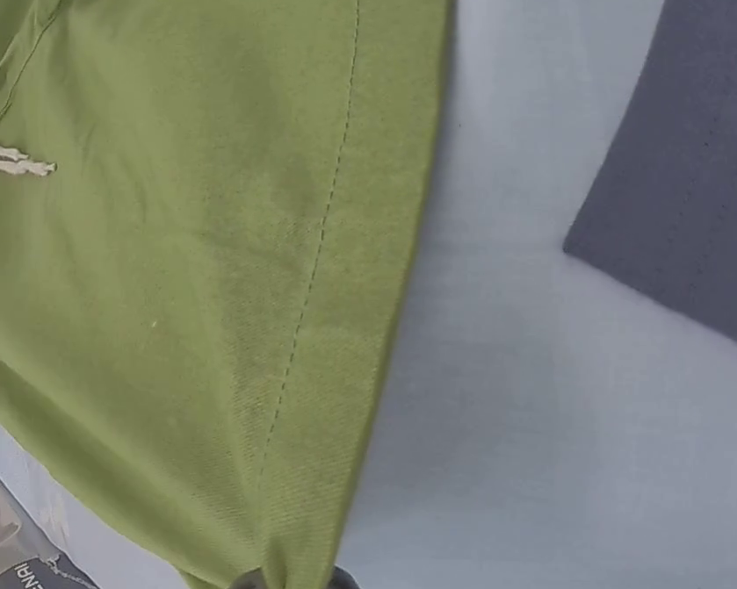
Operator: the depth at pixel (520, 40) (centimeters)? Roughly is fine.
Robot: roughly 9 cm
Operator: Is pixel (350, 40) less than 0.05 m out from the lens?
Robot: no
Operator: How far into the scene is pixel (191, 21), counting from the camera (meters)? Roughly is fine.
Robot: roughly 0.14 m
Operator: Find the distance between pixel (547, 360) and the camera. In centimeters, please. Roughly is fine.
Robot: roughly 9 cm
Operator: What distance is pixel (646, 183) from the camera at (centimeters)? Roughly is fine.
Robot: roughly 8 cm
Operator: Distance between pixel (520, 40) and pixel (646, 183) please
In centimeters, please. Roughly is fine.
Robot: roughly 4 cm
